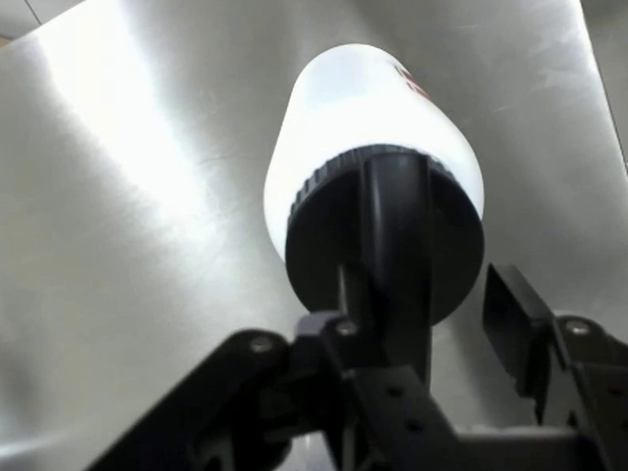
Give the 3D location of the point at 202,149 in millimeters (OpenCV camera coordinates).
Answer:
(-86, -66, 443)

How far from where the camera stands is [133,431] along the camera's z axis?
0.309ft

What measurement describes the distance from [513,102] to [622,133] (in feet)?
1.14

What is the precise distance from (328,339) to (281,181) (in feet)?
0.36

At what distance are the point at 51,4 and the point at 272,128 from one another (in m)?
1.01

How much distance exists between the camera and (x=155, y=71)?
42.2 cm

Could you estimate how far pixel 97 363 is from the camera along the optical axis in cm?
53.1

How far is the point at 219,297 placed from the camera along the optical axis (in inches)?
19.57

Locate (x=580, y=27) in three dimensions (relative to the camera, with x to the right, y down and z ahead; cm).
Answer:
(18.4, -14.4, 39.8)

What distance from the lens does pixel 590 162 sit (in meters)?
0.44

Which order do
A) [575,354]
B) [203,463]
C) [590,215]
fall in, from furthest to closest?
1. [590,215]
2. [575,354]
3. [203,463]

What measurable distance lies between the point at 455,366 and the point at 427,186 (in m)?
0.40

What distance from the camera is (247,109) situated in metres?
0.43

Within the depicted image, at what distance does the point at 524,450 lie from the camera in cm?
9.1

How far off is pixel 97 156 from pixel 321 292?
12.55 inches

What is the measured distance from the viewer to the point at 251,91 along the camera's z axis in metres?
0.42

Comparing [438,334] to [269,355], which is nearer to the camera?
[269,355]

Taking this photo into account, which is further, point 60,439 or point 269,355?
point 60,439

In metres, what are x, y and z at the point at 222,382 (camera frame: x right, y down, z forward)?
(-0.017, 0.027, 0.106)

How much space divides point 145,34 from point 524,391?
14.49 inches

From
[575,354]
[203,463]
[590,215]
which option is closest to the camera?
[203,463]

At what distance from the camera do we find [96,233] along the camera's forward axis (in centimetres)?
47.7

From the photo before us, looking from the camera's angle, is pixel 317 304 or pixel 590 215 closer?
pixel 317 304
